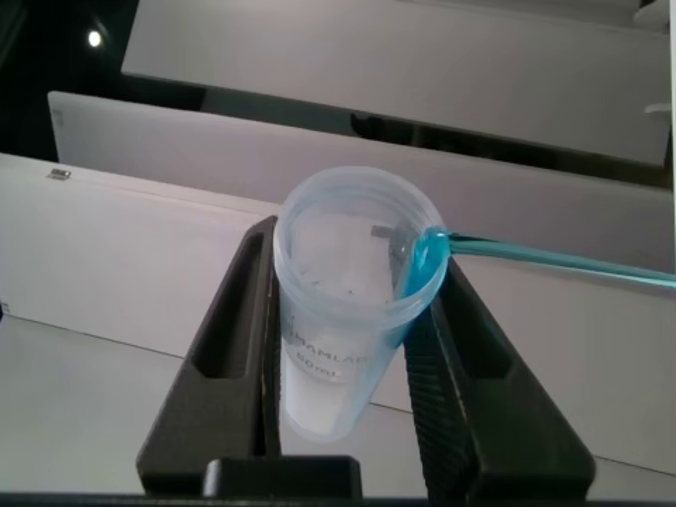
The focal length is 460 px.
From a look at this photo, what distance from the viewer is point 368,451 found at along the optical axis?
102.5 cm

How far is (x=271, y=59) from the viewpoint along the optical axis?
4.917 feet

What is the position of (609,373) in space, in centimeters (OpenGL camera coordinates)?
(51.9, -23.2, -92.9)

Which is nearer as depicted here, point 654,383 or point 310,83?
point 654,383

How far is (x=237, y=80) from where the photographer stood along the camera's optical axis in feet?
4.94

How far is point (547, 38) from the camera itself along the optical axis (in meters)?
1.48

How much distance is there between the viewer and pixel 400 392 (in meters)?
1.02

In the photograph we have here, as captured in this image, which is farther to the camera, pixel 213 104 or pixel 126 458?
pixel 213 104

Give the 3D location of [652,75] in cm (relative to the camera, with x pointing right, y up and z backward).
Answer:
(95.5, 54.5, -148.1)

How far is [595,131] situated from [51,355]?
1.70 meters

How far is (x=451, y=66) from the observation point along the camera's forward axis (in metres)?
1.49

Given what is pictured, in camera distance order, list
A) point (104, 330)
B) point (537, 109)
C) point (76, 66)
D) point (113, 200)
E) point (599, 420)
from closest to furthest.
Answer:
point (113, 200) < point (599, 420) < point (104, 330) < point (537, 109) < point (76, 66)

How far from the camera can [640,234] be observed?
1.07 m

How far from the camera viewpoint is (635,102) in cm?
148.2

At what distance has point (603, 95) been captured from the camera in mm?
1484

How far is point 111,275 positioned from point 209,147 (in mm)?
386

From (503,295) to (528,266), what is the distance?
7.0 centimetres

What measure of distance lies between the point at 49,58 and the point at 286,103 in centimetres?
179.2

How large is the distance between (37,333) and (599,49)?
6.026 ft

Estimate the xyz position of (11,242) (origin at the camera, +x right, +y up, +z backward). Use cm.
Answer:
(-77.5, 2.5, -100.5)

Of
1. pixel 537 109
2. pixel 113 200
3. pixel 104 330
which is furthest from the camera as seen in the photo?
pixel 537 109

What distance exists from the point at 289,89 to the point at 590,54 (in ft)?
3.10

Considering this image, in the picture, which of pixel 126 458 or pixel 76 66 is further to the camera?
pixel 76 66
